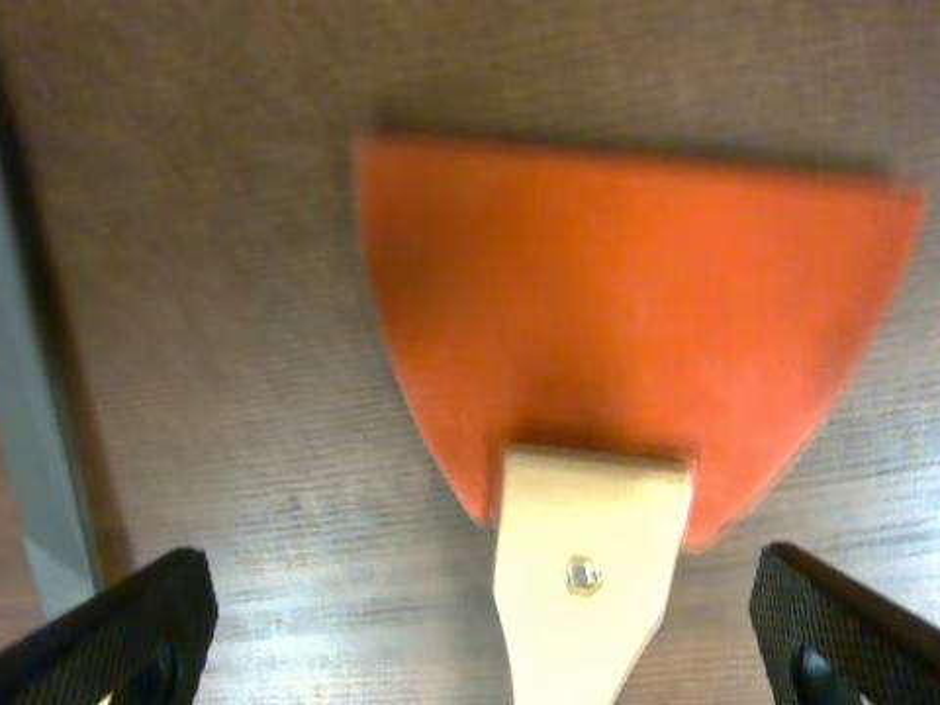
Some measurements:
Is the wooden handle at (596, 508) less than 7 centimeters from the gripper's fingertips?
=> yes
